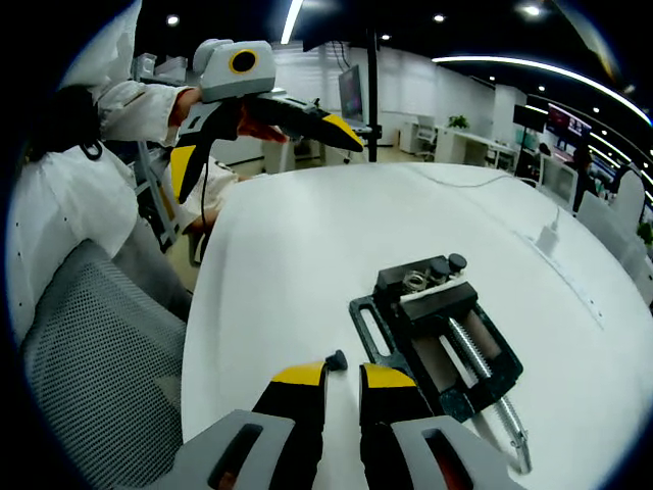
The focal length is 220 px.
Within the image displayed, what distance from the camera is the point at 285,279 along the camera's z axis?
0.817 feet

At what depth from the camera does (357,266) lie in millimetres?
265

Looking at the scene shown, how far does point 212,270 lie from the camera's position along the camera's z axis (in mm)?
261

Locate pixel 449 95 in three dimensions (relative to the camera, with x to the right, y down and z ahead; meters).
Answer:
(2.743, -4.036, 3.626)

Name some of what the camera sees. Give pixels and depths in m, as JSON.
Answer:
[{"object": "stopper", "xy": [335, 359], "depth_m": 0.163}]

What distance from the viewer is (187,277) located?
1225 mm

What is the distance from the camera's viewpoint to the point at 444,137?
3.06 meters

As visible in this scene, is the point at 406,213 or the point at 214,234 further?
the point at 406,213

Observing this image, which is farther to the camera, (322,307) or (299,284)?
(299,284)

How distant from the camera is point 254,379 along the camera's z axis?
154 mm

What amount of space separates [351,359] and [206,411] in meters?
0.14

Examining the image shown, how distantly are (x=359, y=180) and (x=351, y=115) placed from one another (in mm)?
434

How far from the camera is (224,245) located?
30.6 cm

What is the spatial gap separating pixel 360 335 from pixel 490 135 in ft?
22.87

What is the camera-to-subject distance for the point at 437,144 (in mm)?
3282

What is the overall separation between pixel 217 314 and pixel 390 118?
512.6 cm

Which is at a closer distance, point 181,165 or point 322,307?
point 181,165

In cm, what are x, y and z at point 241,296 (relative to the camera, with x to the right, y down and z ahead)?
(-10.9, 4.1, 22.7)
